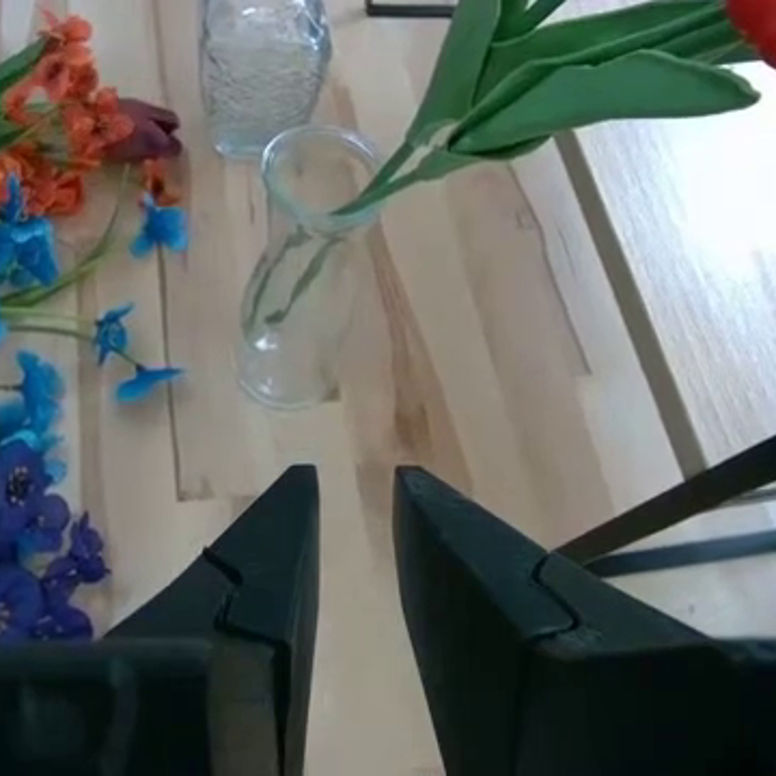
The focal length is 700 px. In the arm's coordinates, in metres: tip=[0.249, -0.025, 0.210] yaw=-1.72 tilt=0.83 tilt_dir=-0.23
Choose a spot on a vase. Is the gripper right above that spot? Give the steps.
Vase: pixel (320, 162)
Going straight down, the gripper lands at: (285, 649)
Gap right in the picture ≈ 0.003 m
Gap up in the picture ≈ 0.156 m
Picture right, in the arm's axes = (cos(yaw), sin(yaw)) = (cos(-1.72), sin(-1.72)) = (-0.149, -0.989)
Picture up, in the arm's axes = (-sin(yaw), cos(yaw)) = (0.989, -0.149)
Move = gap right × picture right + gap up × picture up = 0.003 × (-0.149, -0.989) + 0.156 × (0.989, -0.149) = (0.154, -0.026) m
Target = tip + move = (0.249, -0.025) + (0.154, -0.026) = (0.403, -0.051) m
Distance to move = √(0.154² + (-0.026)²) = 0.156 m
Lined up (within 0.02 m)? 0.156 ≥ 0.02, so no
